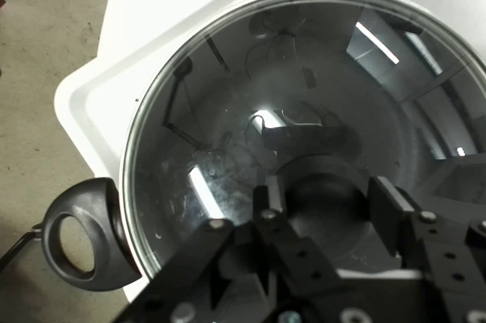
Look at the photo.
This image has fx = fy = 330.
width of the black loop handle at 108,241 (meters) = 0.057
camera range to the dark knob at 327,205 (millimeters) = 166
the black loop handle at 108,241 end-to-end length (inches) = 3.4
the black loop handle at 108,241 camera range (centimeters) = 25.3
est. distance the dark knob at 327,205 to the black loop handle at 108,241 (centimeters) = 17.7
